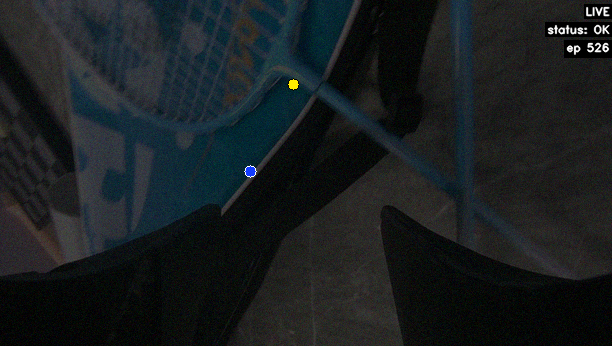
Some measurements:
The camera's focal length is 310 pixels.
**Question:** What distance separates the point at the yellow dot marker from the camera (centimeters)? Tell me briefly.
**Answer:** Depth: 16.5 cm.

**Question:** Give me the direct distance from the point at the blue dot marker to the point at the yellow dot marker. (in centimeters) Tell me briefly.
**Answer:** I'd say 6.0 cm.

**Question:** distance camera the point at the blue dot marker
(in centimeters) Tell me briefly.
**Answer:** It's 19.2 cm away.

